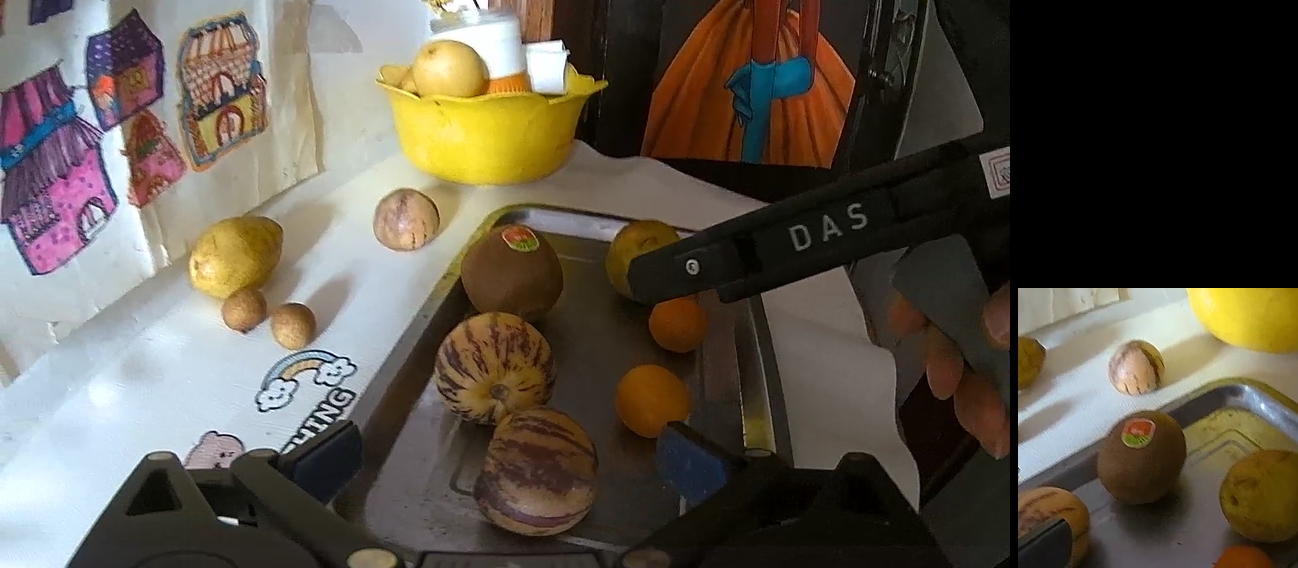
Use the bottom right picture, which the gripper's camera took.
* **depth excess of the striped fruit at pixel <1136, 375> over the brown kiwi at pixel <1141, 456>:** 0.091 m
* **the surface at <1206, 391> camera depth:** 0.318 m
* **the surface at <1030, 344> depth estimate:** 0.357 m
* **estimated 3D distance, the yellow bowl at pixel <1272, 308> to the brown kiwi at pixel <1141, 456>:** 0.163 m
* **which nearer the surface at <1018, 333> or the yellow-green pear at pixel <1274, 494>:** The yellow-green pear at pixel <1274, 494>
